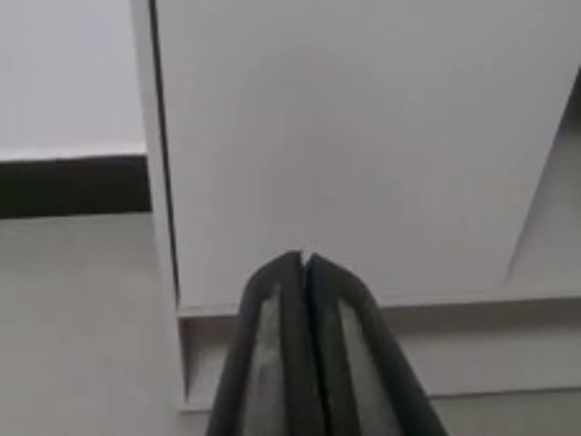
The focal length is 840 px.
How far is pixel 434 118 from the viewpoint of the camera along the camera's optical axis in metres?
0.558

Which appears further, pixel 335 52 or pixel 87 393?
pixel 87 393

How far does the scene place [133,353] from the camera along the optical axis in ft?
2.605

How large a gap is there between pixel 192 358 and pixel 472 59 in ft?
1.185

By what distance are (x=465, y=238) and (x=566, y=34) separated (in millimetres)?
171

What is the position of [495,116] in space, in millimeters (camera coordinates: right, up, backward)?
(131, 65, -565)

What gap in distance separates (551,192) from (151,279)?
39.5 cm

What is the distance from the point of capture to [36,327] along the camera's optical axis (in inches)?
31.65

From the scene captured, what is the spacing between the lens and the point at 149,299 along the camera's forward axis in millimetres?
838

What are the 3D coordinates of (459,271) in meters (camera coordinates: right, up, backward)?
(0.130, -0.043, -0.664)

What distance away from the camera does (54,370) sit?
773 millimetres

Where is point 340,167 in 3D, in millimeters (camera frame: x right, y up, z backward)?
(31, 33, -570)

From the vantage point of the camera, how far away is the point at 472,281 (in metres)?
0.674

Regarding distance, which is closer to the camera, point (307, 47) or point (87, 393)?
point (307, 47)

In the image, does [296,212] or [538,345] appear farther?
[538,345]

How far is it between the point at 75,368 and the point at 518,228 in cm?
42.5

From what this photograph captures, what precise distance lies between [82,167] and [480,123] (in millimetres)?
449

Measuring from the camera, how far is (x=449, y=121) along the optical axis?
1.842 ft

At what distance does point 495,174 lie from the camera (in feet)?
1.968

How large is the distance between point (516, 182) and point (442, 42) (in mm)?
137

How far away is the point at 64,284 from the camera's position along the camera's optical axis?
84.1 cm
